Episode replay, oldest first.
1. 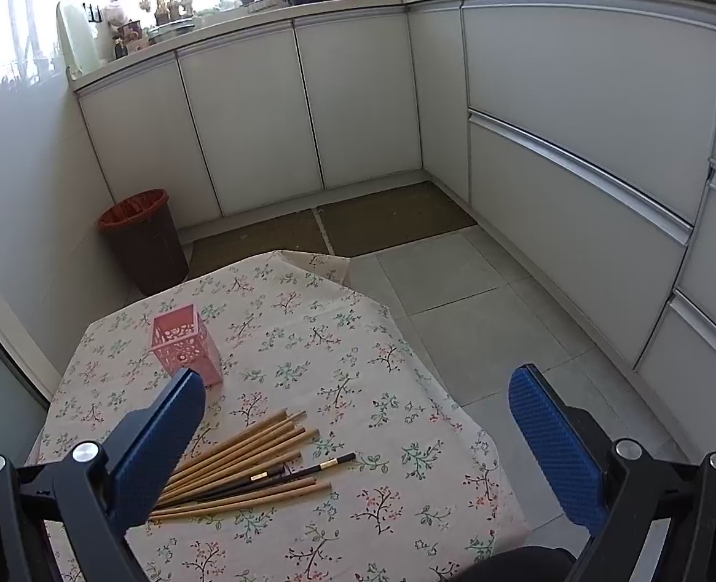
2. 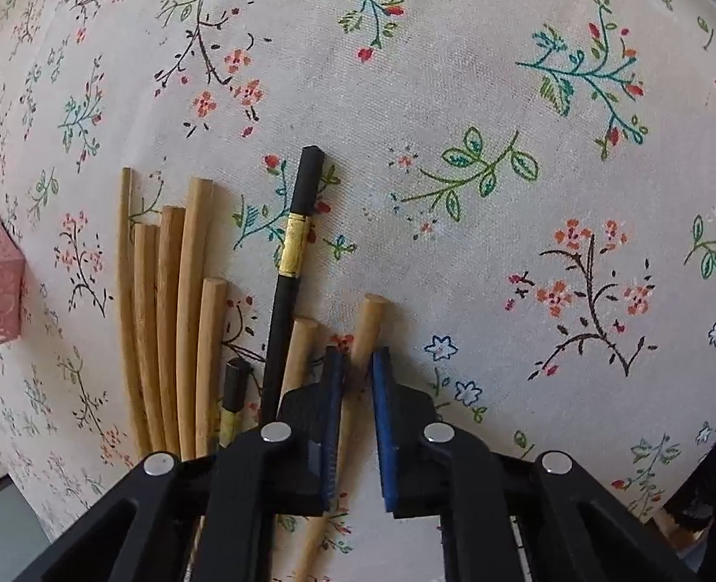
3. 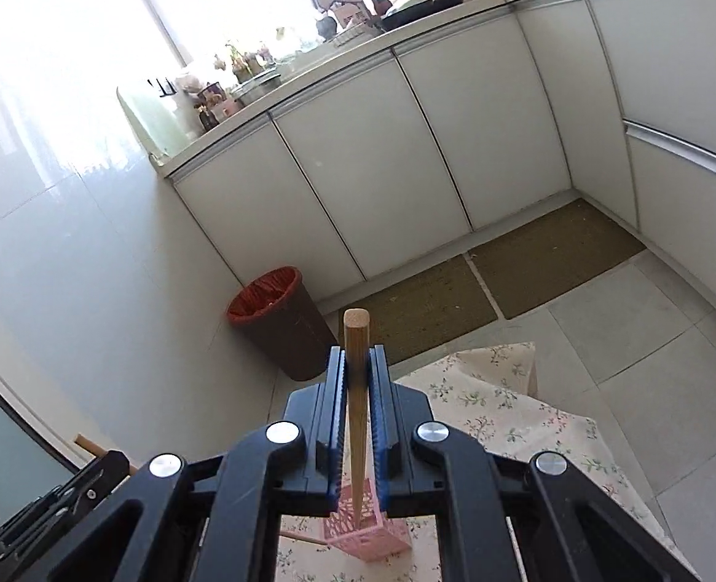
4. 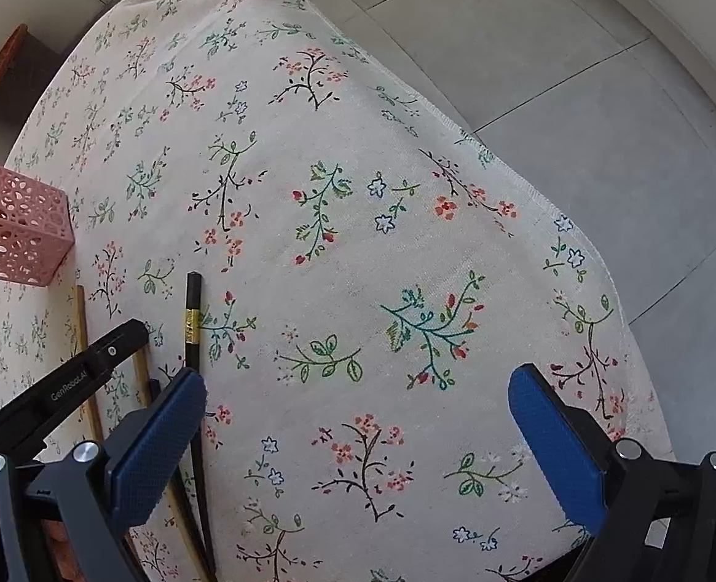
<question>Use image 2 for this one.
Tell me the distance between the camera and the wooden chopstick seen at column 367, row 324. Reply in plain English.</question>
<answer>It's roughly 11.9 cm from the lens.</answer>
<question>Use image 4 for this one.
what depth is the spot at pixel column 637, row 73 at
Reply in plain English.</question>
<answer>About 36.4 cm.</answer>
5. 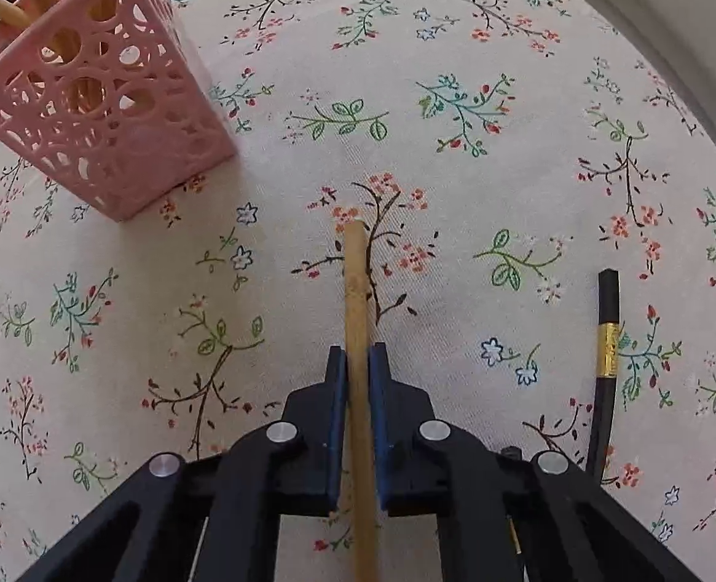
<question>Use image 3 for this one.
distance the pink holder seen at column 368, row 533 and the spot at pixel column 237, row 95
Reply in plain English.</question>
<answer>Approximately 156.3 cm.</answer>
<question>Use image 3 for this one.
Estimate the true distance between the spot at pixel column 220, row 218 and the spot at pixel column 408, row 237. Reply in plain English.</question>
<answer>Somewhere around 63.5 cm.</answer>
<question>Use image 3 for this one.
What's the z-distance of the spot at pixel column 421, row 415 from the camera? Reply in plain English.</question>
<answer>It's about 9.1 cm away.</answer>
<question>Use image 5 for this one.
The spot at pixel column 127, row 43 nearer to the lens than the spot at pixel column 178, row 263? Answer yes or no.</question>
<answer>yes</answer>
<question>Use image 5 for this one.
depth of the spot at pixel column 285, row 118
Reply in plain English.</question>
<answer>The depth is 15.5 cm.</answer>
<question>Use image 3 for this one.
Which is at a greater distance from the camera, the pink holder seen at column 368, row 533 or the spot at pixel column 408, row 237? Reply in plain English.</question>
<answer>The spot at pixel column 408, row 237 lies farther out.</answer>
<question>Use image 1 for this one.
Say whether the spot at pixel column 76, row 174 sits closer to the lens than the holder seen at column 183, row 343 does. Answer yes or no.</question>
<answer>no</answer>
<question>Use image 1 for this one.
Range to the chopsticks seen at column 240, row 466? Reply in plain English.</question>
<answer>That's 41.1 cm.</answer>
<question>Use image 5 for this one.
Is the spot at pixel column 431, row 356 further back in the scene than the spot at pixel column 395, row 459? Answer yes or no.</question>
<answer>yes</answer>
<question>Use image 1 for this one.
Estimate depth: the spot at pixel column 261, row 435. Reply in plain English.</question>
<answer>About 44.8 cm from the camera.</answer>
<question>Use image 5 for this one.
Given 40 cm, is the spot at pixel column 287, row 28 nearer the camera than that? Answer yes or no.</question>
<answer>yes</answer>
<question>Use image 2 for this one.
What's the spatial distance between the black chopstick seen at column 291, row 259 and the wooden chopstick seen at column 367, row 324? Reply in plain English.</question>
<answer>I'd say 3.2 cm.</answer>
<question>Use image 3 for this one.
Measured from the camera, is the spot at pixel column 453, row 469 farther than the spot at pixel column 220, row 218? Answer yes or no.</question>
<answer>no</answer>
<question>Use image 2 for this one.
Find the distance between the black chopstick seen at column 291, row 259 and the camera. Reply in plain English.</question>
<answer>Maybe 12.1 cm.</answer>
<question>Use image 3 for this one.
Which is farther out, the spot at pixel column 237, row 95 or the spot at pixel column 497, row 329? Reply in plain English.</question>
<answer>The spot at pixel column 237, row 95 is the farther one.</answer>
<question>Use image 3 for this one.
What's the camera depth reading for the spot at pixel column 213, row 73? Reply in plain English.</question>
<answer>It's 141.1 cm away.</answer>
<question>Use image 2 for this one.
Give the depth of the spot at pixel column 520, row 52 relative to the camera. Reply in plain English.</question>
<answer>Maybe 9.3 cm.</answer>
